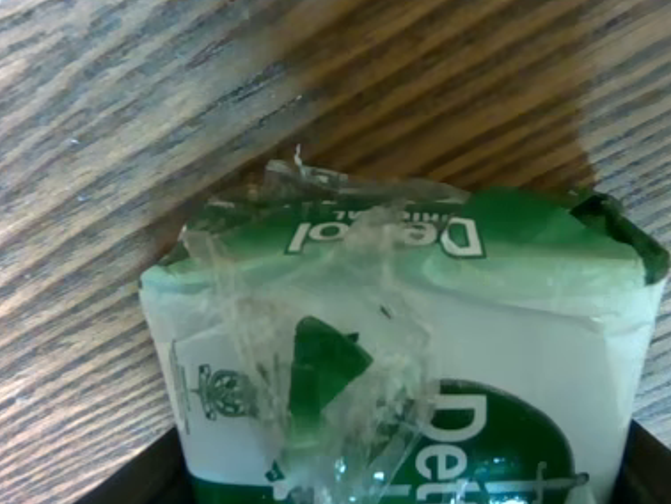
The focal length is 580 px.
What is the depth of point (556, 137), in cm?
7.7
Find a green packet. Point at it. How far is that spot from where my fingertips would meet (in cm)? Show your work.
Where the fingertips would meet: pixel (398, 416), depth: about 9.5 cm
Green packet: pixel (402, 322), depth: about 6.1 cm
Ahead = object depth - fingertip depth = 6.1 - 9.5 = -3.4 cm
Right of the fingertips: about 0.0 cm
Down from the fingertips: about -2.2 cm
Distance = sqrt(ahead^2 + right^2 + down^2) = sqrt((-3.4)^2 + 0.0^2 + (-2.2)^2) = 4.0 cm
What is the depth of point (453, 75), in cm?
7.4
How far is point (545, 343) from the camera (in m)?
0.061
